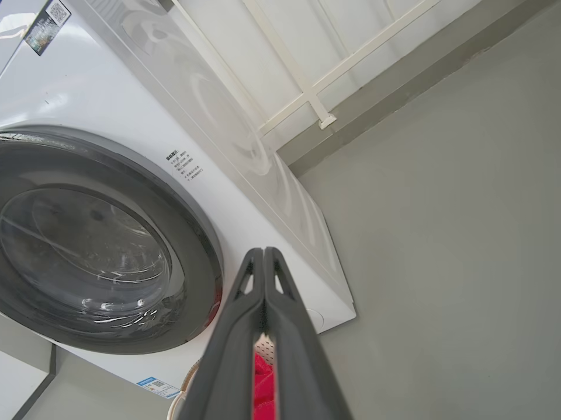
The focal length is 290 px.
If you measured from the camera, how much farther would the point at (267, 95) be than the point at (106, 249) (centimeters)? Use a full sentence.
How much farther the point at (267, 95) is than the point at (106, 249) from the camera: 79.2 cm.

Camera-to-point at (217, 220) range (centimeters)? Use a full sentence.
The z-distance from the camera to the point at (217, 220) is 45.4 cm.

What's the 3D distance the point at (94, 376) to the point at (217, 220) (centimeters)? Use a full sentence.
The vector from the point at (94, 376) to the point at (217, 220) has a length of 128.2 cm.

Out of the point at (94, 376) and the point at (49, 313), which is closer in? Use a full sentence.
Checking the point at (94, 376) against the point at (49, 313), the one with less depth is the point at (49, 313).

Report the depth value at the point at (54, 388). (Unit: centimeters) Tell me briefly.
The point at (54, 388) sits 136.5 cm from the camera.

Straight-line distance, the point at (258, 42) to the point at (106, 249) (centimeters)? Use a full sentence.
A string stretched from the point at (258, 42) to the point at (106, 249) would measure 105.6 cm.

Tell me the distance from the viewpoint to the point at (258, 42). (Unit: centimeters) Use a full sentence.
The image puts the point at (258, 42) at a depth of 121.4 cm.

